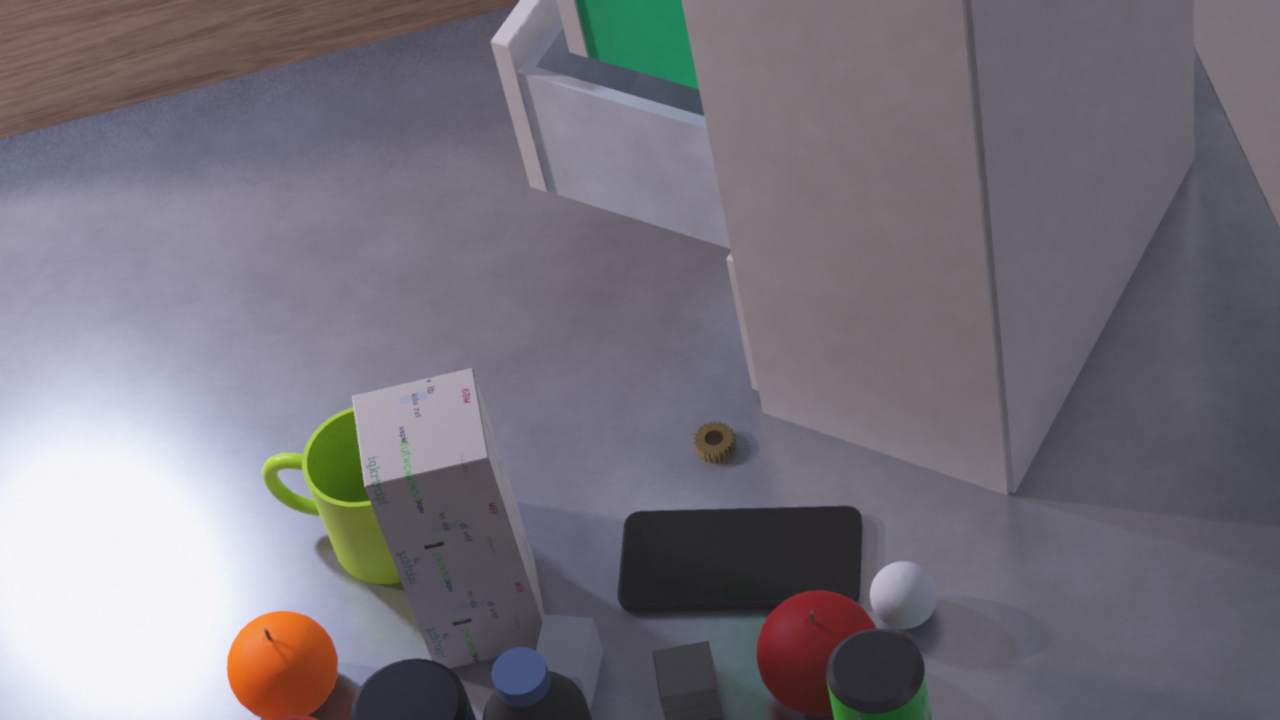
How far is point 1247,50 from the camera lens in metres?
3.154

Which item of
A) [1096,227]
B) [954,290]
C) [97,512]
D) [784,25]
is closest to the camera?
[784,25]

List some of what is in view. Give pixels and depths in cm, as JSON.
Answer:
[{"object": "ball", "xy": [903, 595], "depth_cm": 171.4}, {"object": "cube", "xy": [688, 682], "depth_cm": 170.3}]

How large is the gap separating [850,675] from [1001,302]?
235mm

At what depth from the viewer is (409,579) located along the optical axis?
1696 mm

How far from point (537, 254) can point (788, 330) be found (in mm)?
260

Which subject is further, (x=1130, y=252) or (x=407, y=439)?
(x=1130, y=252)

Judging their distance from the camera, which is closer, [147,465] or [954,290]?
[954,290]

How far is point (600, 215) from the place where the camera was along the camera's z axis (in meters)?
1.980

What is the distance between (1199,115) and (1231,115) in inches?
46.39

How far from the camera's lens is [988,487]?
1.794m

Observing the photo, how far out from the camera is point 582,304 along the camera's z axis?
6.348 ft

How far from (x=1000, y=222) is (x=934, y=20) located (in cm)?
16.7

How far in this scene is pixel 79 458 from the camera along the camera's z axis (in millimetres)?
1919

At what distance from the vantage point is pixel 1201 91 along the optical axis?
196.7cm

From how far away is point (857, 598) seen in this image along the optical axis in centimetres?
175.7

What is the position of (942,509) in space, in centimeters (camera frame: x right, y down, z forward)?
(18.5, 9.2, 179.1)

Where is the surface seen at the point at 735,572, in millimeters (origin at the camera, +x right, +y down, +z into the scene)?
(58, 129, 1776)
